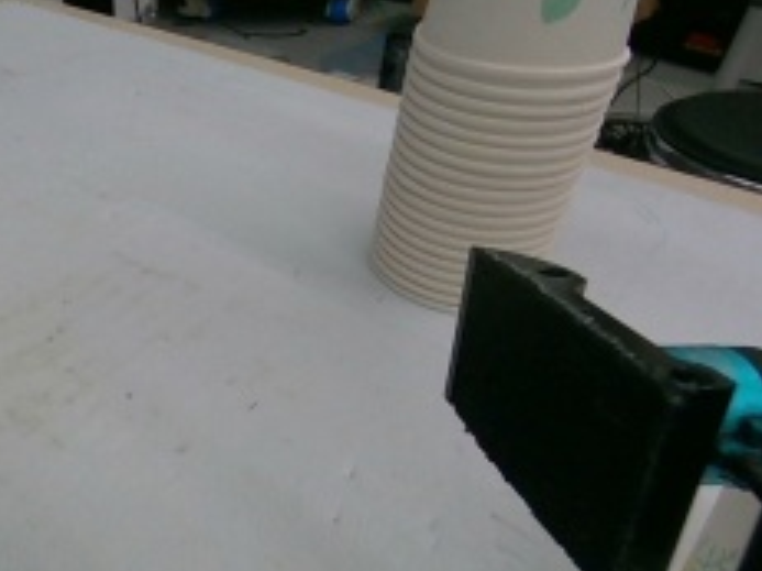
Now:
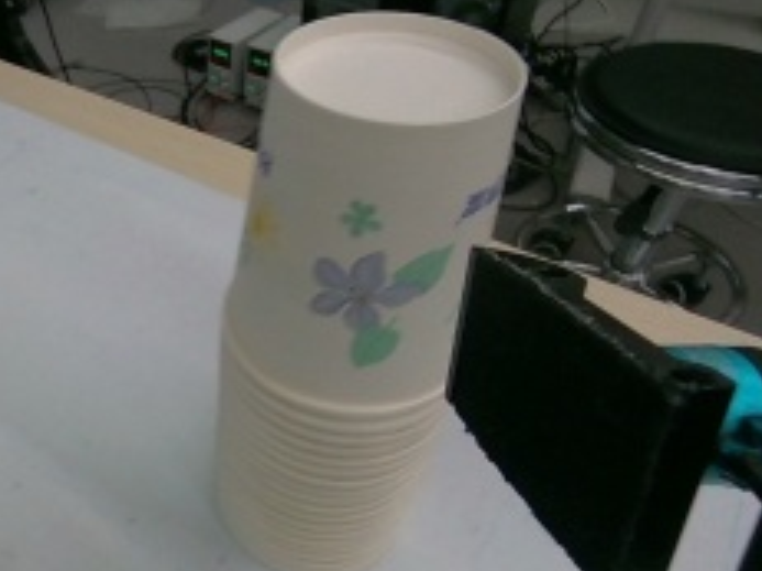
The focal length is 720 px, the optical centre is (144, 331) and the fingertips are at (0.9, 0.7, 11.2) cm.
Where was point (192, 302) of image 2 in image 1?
[334, 155]
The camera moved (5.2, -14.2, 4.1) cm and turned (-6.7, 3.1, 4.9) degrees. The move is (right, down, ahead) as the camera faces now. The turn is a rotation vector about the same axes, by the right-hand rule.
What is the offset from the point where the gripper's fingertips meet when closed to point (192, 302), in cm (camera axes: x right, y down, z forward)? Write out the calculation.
Match in image 1: (334, 155)
Lens distortion: small
With the camera's turn undone = (334, 155) rotated by (6.7, -3.1, -4.9) degrees = (280, 51)
Disparity in y = 51 - 302 = -251 px
Pixels from centre = 51 - 331 = -280 px
Depth = (focal length · move down - pixels from centre · move ahead) / disparity = (720 · (-14.2) - (-280) · 4.1) / (-251) = (-10224 - (-1148)) / (-251) = -9076 / (-251) = 36.2 cm
Right of the camera = (x - centre x) · depth / focal length = (192 - 144) · 36.2 / 720 = 2.4 cm
Down from the camera = (y - centre y) · depth / focal length = (302 - 331) · 36.2 / 720 = -1.5 cm
Offset = (right, down, depth) - fingertips = (2.4, -1.5, 36.2) - (0.9, 0.7, 11.2) = (1.5, -2.2, 25.0) cm
Between the fingers? no
